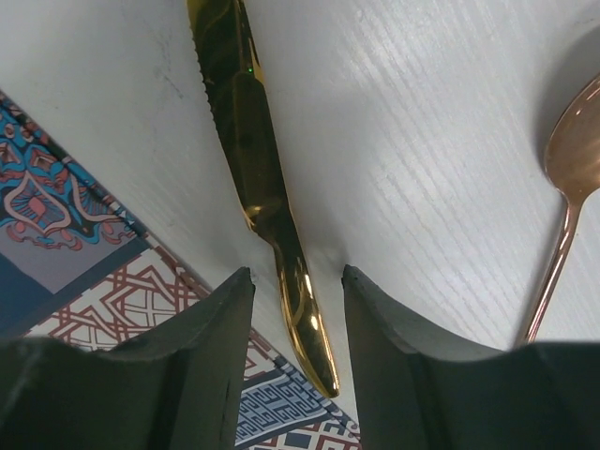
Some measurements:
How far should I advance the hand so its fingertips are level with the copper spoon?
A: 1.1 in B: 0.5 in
B: 0.5 in
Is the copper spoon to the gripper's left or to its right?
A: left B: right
B: right
